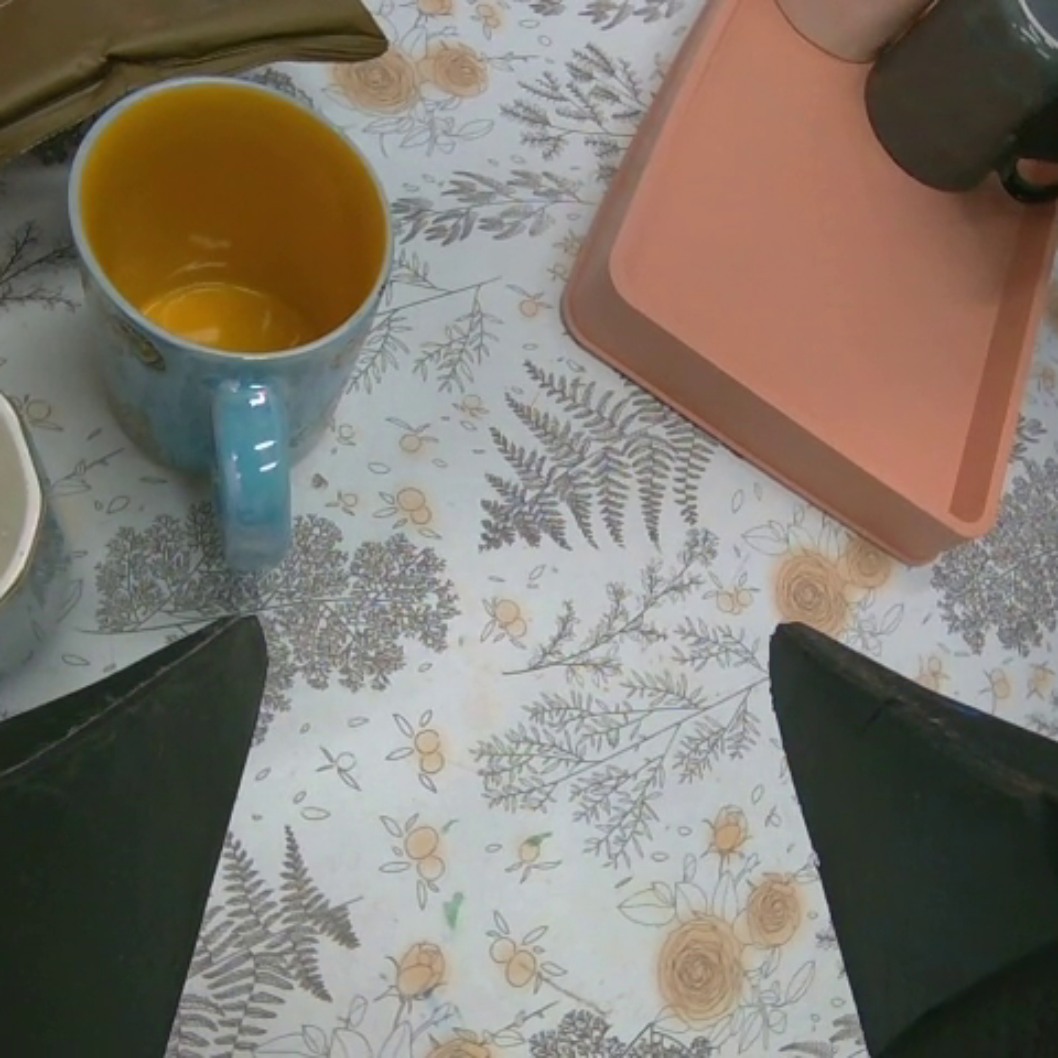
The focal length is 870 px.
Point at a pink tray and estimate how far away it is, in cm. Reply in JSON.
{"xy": [836, 314], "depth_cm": 43.6}
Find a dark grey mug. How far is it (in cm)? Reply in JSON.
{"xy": [977, 67], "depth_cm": 42.0}
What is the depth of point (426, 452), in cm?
35.8
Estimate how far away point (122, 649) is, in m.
0.301
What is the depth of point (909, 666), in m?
0.420
